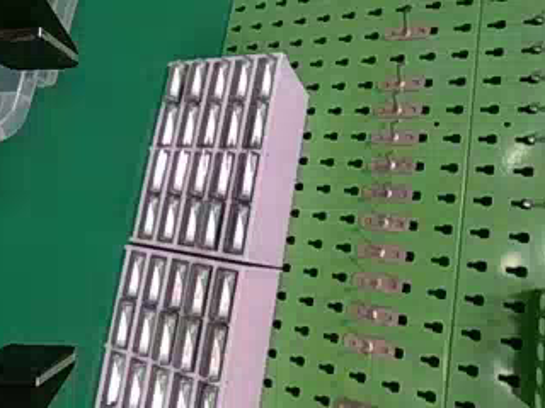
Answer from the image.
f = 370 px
Operator: Distance from the point at <433, 206> to the point at <510, 357>? I need it in millimetres. Answer in JSON.
Robot: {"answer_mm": 236}
Operator: What's the distance to the point at <263, 80> from the camera position? I need it in millimetres. Answer in JSON.
Robot: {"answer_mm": 573}
Operator: Who's closer to the camera, the point at <433, 206> or the point at <324, 75>? Answer in JSON.
Robot: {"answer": "point at <433, 206>"}
Operator: Which one is deeper in the image, the point at <322, 75> or the point at <510, 357>? Answer in JSON.
Robot: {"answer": "point at <322, 75>"}
Operator: Which of the point at <467, 238> and the point at <285, 221> is at the greater distance from the camera? Answer in JSON.
Robot: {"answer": "point at <285, 221>"}
Operator: How long would a straight line from the point at <285, 221> to the point at <322, 75> be? I need it in millimetres. Answer in JSON.
Robot: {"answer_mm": 296}
